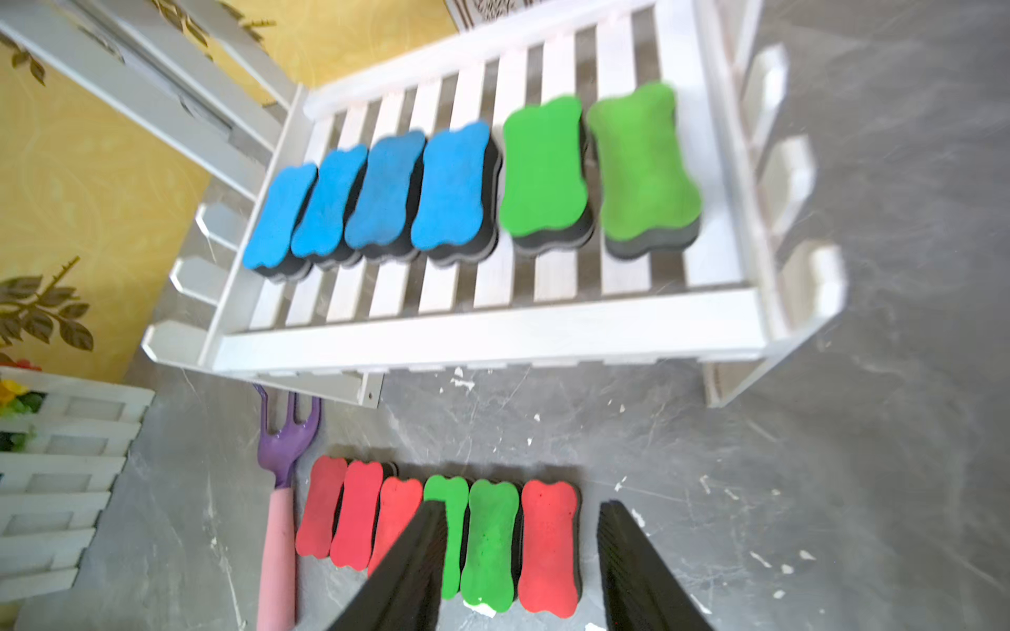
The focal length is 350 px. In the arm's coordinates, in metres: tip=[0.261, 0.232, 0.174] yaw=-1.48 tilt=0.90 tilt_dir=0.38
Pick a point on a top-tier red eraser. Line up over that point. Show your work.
Top-tier red eraser: pixel (548, 579)
Going straight down, the gripper lands at: (601, 493)
Offset right in the picture: about -0.034 m
Offset up in the picture: about -0.047 m
Picture right, in the arm's axes = (cos(yaw), sin(yaw)) = (cos(-1.48), sin(-1.48)) = (0.091, -0.996)
Picture up, in the arm's axes = (-sin(yaw), cos(yaw)) = (0.996, 0.091)
Move = offset right * picture right + offset up * picture up = -0.034 * (0.091, -0.996) + (-0.047) * (0.996, 0.091) = (-0.050, 0.030) m
Target = tip + move = (0.261, 0.232) + (-0.050, 0.030) = (0.211, 0.262) m
Distance to move = sqrt((-0.050)^2 + 0.030^2) = 0.058 m
Already lined up (within 0.02 m)? 0.058 >= 0.02, so no
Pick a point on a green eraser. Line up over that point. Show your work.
Green eraser: pixel (650, 213)
Going straight down, the gripper lands at: (601, 493)
Offset right in the picture: about 0.045 m
Offset up in the picture: about 0.097 m
Picture right, in the arm's axes = (cos(yaw), sin(yaw)) = (cos(-1.48), sin(-1.48)) = (0.091, -0.996)
Picture up, in the arm's axes = (-sin(yaw), cos(yaw)) = (0.996, 0.091)
Move = offset right * picture right + offset up * picture up = 0.045 * (0.091, -0.996) + 0.097 * (0.996, 0.091) = (0.101, -0.036) m
Target = tip + move = (0.261, 0.232) + (0.101, -0.036) = (0.362, 0.196) m
Distance to move = sqrt(0.101^2 + (-0.036)^2) = 0.107 m
Already lined up (within 0.02 m)? 0.107 >= 0.02, so no
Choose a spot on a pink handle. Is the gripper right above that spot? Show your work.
Pink handle: pixel (282, 592)
Going straight down, the gripper lands at: (601, 493)
Offset right in the picture: about -0.257 m
Offset up in the picture: about -0.074 m
Picture right, in the arm's axes = (cos(yaw), sin(yaw)) = (cos(-1.48), sin(-1.48)) = (0.091, -0.996)
Picture up, in the arm's axes = (-sin(yaw), cos(yaw)) = (0.996, 0.091)
Move = offset right * picture right + offset up * picture up = -0.257 * (0.091, -0.996) + (-0.074) * (0.996, 0.091) = (-0.097, 0.249) m
Target = tip + move = (0.261, 0.232) + (-0.097, 0.249) = (0.164, 0.481) m
Distance to move = sqrt((-0.097)^2 + 0.249^2) = 0.267 m
Lined up (within 0.02 m)? 0.267 >= 0.02, so no
